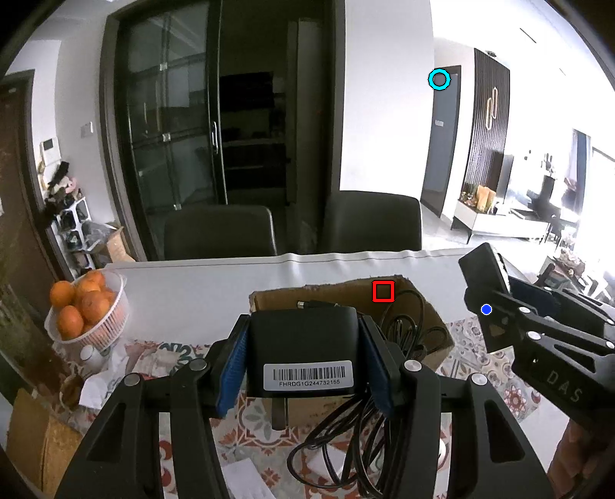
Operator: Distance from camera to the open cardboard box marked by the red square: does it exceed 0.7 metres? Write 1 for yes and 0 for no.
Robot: 0
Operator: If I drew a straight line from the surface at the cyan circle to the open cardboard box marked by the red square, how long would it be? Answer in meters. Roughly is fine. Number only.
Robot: 3.7
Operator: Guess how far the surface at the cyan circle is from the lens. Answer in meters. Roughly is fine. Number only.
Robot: 2.2
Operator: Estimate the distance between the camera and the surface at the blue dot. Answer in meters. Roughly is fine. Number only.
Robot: 0.1
